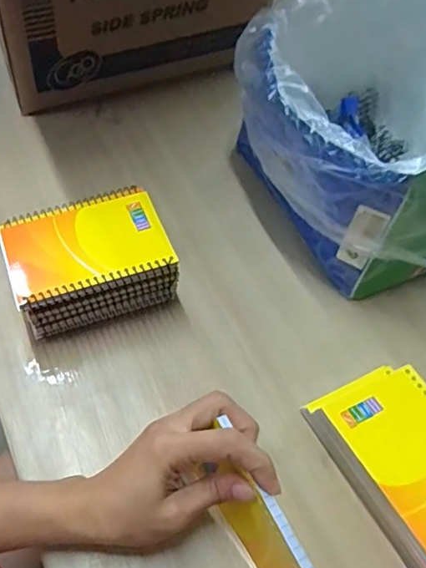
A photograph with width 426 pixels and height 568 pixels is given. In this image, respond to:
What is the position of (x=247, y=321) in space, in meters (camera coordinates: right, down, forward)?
(0.025, 0.035, 0.482)

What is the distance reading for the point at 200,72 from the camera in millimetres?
663

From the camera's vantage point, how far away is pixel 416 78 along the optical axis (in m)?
0.591

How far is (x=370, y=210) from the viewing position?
43.1 centimetres

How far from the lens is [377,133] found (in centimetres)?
62.8

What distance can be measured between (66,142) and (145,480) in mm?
433

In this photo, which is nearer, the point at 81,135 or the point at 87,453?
the point at 87,453

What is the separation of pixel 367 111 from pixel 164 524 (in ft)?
1.651

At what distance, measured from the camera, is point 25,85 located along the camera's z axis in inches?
22.69

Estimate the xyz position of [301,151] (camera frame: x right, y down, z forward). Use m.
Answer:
(0.062, -0.100, 0.437)

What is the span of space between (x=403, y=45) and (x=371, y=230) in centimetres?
24.1

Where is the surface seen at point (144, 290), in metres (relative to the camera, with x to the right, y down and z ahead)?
(-0.062, 0.007, 0.438)

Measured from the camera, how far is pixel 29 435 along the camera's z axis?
15.48 inches

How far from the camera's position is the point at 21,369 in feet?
1.389

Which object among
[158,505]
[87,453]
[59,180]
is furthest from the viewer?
[59,180]

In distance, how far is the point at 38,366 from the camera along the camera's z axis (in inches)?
16.79

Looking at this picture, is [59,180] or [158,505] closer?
[158,505]

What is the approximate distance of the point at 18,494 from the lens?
1.068 ft

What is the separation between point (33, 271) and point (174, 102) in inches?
13.46

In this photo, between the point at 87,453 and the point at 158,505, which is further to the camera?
the point at 87,453

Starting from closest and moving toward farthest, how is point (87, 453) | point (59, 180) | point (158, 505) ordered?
point (158, 505) → point (87, 453) → point (59, 180)

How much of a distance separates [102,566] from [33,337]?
0.188 metres

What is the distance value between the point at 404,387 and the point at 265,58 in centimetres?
27.9
